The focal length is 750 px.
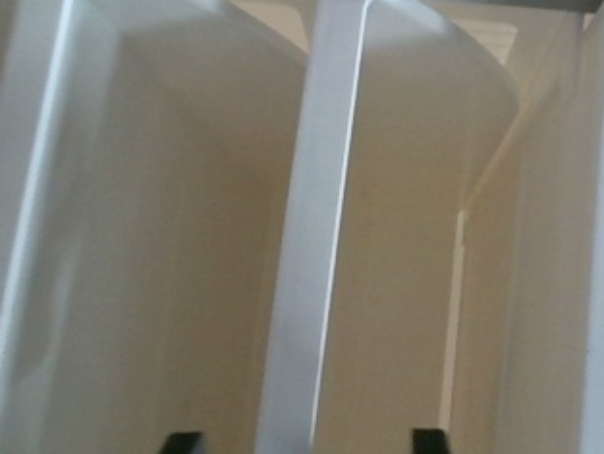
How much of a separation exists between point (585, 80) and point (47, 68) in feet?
0.410

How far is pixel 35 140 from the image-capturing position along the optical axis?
16.8 centimetres

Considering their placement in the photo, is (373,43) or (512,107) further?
(512,107)

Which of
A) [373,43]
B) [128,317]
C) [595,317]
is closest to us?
[595,317]

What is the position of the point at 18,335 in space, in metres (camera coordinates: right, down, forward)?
(-0.062, 0.024, 0.171)

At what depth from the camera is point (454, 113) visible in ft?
0.795

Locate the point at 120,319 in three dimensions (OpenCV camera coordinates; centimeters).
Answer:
(-5.2, 2.7, 22.4)

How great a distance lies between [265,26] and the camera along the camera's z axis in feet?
0.662

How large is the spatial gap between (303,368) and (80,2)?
3.88 inches

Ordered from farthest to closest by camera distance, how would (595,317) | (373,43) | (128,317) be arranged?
(128,317)
(373,43)
(595,317)

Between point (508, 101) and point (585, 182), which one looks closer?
point (585, 182)

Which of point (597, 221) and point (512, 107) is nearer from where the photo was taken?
point (597, 221)

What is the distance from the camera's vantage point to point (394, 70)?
209mm

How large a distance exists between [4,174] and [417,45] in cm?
10.5

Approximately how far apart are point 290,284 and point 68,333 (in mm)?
65

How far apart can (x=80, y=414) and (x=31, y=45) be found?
96mm

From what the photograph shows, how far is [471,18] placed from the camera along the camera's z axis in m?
0.186

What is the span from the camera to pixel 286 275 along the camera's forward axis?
0.537ft

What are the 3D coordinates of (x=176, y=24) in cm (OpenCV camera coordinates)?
(-3.3, -5.4, 19.8)

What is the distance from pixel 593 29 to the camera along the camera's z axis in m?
0.171

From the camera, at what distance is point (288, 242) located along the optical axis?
0.540 ft

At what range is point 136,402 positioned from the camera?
9.48 inches

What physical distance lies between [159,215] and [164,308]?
3.4cm
